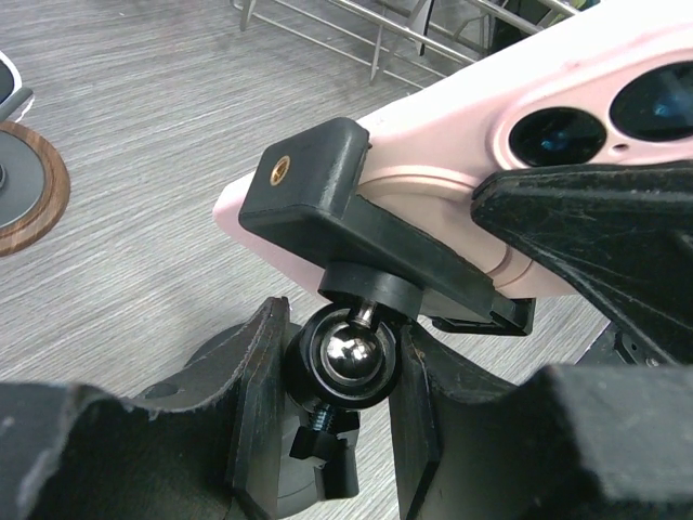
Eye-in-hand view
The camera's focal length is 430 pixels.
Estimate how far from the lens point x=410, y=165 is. 9 cm
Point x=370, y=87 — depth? 40 cm
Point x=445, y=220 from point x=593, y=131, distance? 4 cm
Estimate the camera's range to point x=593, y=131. 8 cm
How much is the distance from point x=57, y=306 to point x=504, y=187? 25 cm
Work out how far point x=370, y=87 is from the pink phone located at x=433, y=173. 33 cm
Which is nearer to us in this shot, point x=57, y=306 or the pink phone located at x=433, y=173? the pink phone located at x=433, y=173
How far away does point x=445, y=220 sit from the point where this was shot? 10 cm
